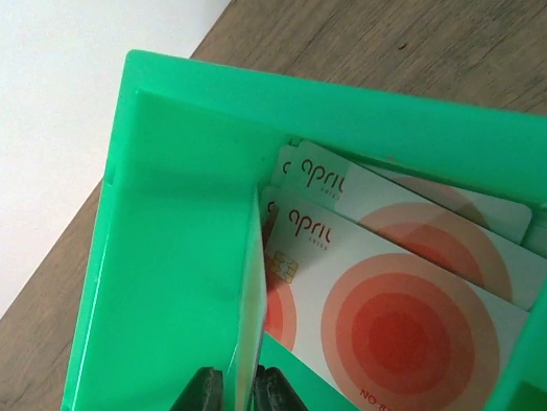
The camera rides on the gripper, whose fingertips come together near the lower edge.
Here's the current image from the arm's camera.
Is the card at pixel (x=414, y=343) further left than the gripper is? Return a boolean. False
